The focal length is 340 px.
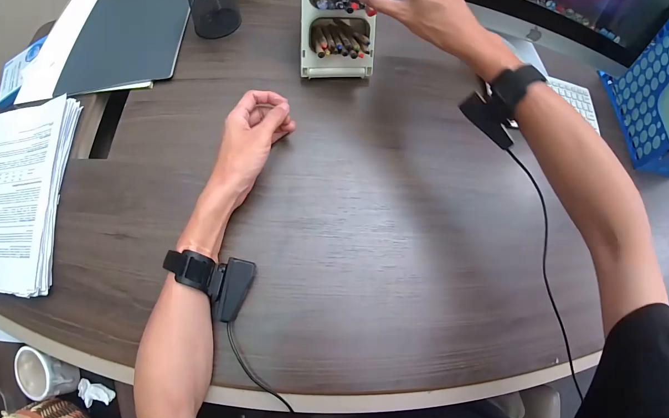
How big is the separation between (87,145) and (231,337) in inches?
15.44

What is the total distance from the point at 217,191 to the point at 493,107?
31.0cm

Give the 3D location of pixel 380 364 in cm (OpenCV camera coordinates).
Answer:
(5.3, 18.2, 36.4)

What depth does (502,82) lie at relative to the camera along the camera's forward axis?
283 millimetres

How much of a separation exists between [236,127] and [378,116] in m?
0.231

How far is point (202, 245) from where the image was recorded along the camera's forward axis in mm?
333

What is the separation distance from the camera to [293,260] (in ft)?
1.244

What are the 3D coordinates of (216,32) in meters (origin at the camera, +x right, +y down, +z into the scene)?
(-0.202, -0.296, 0.496)

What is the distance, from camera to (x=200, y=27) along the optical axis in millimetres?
491

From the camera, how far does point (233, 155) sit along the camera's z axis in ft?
1.141

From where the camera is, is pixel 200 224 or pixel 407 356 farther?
pixel 407 356

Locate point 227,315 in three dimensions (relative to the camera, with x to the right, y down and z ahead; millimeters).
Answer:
(-114, 114, 340)

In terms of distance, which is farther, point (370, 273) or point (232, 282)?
point (370, 273)

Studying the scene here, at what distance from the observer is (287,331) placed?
1.168 feet

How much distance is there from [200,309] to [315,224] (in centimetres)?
16.4

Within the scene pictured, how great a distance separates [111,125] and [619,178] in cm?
69.9

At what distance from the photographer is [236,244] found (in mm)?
377

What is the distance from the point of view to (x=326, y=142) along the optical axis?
0.455 metres

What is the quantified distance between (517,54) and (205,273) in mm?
686

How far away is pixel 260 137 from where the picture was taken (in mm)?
360
